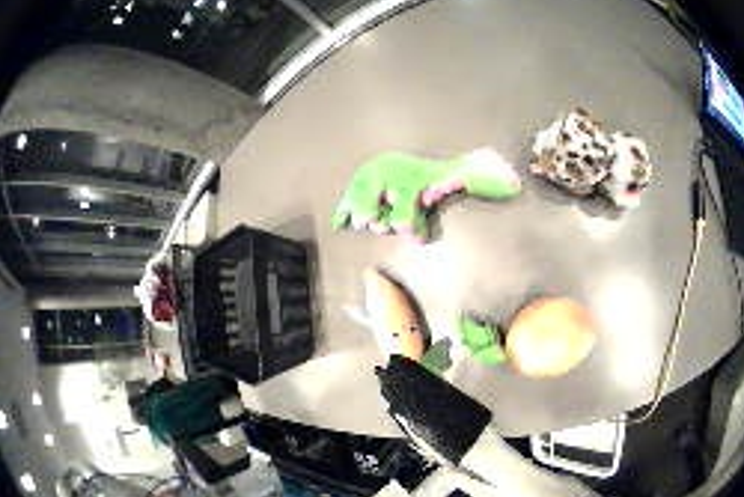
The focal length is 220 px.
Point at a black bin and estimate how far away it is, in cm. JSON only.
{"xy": [245, 290], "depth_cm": 60.2}
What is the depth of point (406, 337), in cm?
29.4
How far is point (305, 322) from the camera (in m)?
0.439
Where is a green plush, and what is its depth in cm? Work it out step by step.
Location: (394, 188)
Edge pixels: (424, 157), (426, 235)
Size in the image = √((426 - 424)² + (235 - 157)²) = 78 px
Physical size ≈ 10.9 cm
Distance from the camera = focal length · physical size / size in the image = 220 · 10.9 / 78 = 30.7 cm
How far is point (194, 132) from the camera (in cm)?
98.4
